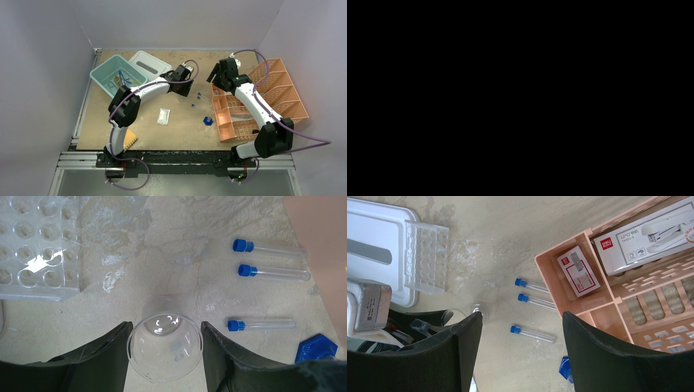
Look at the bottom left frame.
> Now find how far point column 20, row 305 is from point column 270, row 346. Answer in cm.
That's roughly 29.1 centimetres.
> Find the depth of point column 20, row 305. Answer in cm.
18.0 centimetres from the camera.
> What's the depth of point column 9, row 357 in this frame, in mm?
About 191 millimetres from the camera.
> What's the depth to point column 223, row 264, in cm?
Maybe 19.3 centimetres.
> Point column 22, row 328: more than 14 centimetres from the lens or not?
yes
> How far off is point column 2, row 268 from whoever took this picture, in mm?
Its depth is about 168 millimetres.
